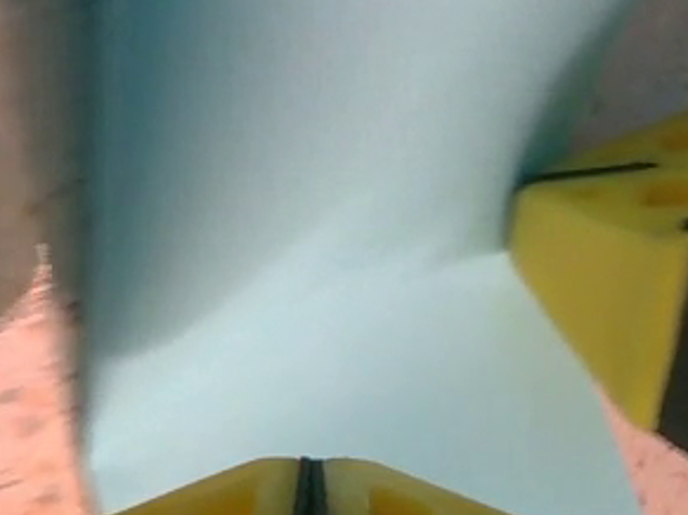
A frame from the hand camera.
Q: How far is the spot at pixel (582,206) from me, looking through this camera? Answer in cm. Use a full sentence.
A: In this image, the depth of the spot at pixel (582,206) is roughly 14.5 cm.
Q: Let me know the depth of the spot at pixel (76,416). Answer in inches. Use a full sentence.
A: The z-distance from the camera to the spot at pixel (76,416) is 4.6 in.
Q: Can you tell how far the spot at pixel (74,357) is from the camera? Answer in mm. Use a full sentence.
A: From where the picture was taken, the spot at pixel (74,357) is about 112 mm away.
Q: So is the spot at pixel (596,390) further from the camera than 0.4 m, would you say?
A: no
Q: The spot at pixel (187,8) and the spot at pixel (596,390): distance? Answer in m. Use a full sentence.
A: The 3D distance between the spot at pixel (187,8) and the spot at pixel (596,390) comes to 0.138 m.
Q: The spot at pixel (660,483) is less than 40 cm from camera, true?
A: yes
